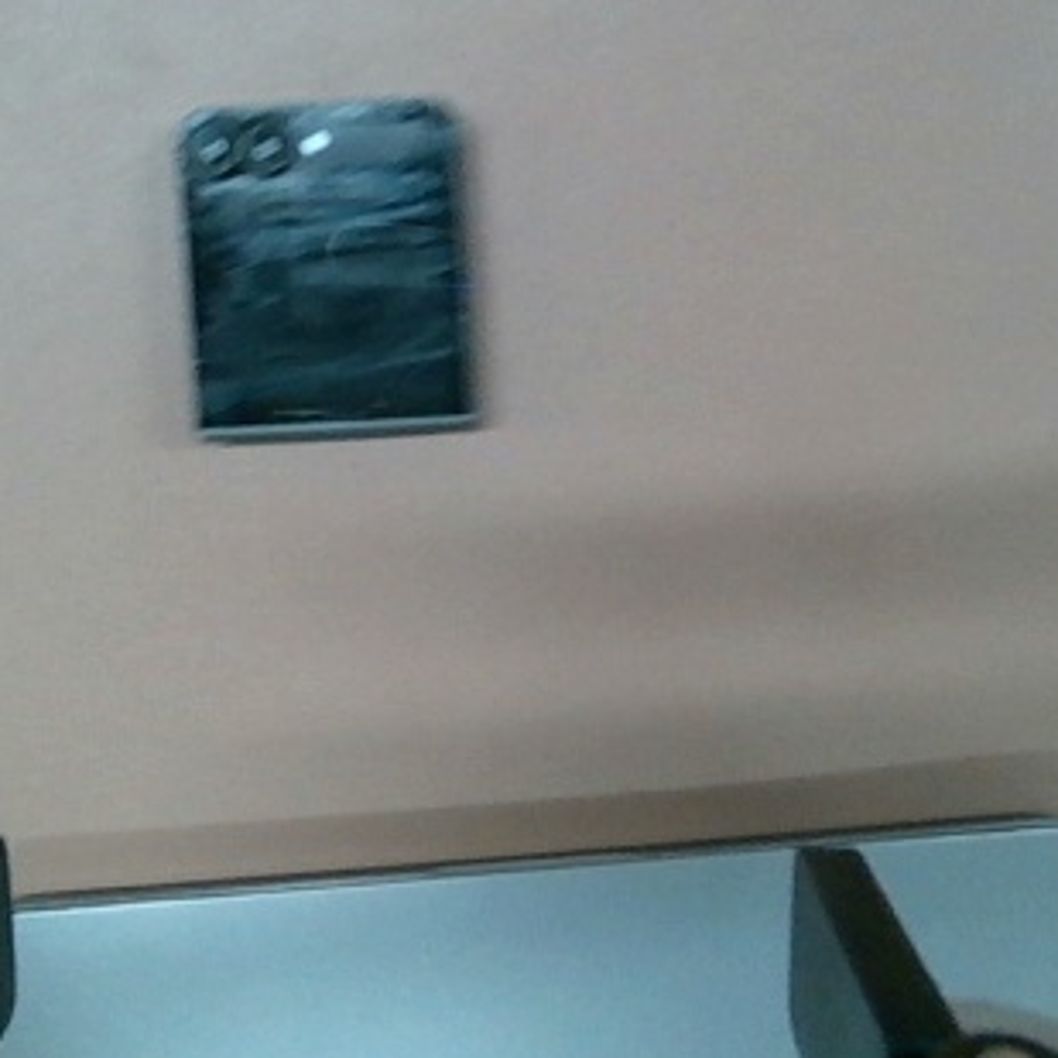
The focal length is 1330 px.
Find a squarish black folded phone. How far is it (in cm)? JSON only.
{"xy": [326, 265], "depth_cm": 34.9}
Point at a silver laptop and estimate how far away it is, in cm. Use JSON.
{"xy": [529, 1011], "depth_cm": 36.4}
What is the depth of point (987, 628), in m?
0.36
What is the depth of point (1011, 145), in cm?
34.9
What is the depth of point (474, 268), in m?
0.35
